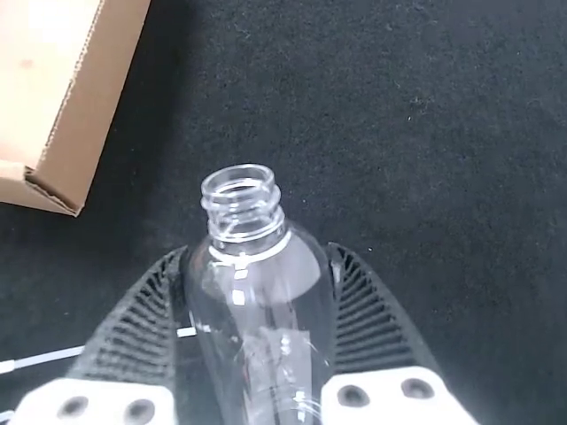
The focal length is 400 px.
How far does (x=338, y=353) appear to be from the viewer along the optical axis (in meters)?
0.09

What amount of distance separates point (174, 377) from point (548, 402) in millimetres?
186

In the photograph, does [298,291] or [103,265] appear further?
[103,265]

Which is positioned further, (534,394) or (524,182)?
(524,182)

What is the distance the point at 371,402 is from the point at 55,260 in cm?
16.8

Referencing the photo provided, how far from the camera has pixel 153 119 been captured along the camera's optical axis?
21.3 centimetres

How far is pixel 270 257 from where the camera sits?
11.0 cm

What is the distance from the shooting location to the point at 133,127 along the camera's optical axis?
21.1cm

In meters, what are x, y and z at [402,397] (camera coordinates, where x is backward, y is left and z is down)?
(-0.076, -0.023, 0.036)

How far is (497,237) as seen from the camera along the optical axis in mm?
207

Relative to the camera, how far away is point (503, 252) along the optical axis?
204mm

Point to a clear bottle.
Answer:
(257,292)

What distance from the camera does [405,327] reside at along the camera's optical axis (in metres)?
0.09

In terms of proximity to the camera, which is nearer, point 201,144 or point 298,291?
point 298,291

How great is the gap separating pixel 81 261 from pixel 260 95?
0.12 m

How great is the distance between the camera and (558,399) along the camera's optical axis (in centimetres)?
18.6

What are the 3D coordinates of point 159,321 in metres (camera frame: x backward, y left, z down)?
(-0.099, 0.029, 0.028)

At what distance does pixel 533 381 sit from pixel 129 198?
0.694ft
